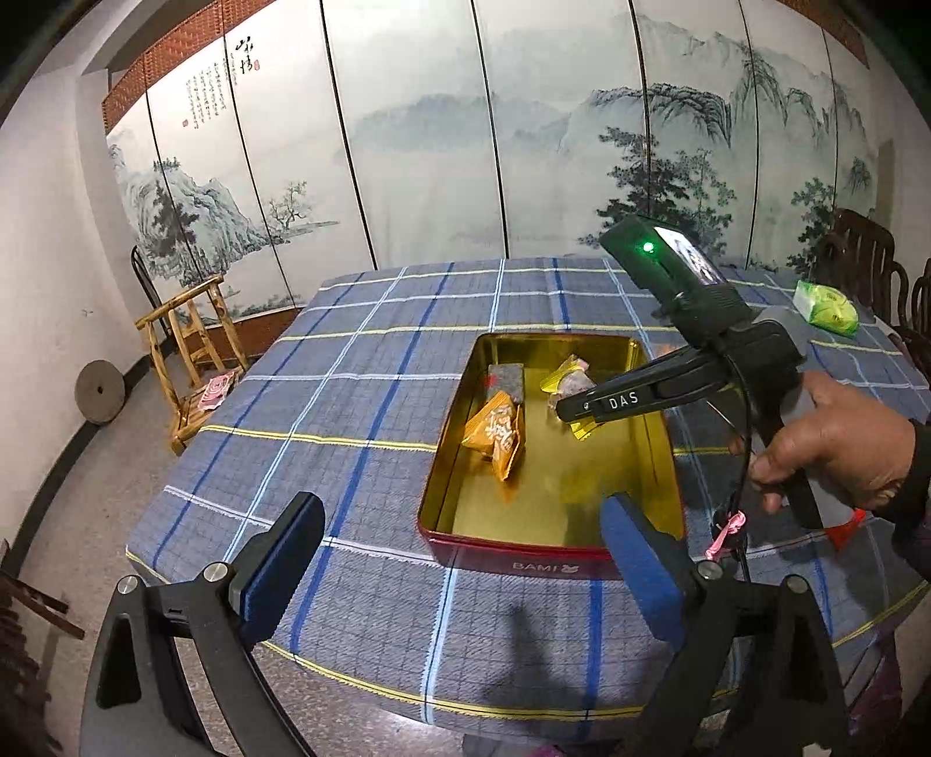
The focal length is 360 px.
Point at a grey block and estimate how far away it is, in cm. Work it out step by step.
Location: (505, 379)
Opposite edges: (486, 383), (523, 383)
Span in pixels = 523 - 486 = 37 px
Physical span ≈ 3.6 cm
Distance from the camera = focal length * physical span / span in pixels = 360 * 3.6 / 37 = 35.0 cm
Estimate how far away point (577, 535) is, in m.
0.246
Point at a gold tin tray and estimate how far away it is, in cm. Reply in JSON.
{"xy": [664, 460], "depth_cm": 24.0}
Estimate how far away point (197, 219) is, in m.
1.178
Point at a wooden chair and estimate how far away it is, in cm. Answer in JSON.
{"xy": [187, 350], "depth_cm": 103.6}
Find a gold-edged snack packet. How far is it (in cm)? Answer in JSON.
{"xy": [574, 379], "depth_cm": 31.7}
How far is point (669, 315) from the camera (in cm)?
15.3
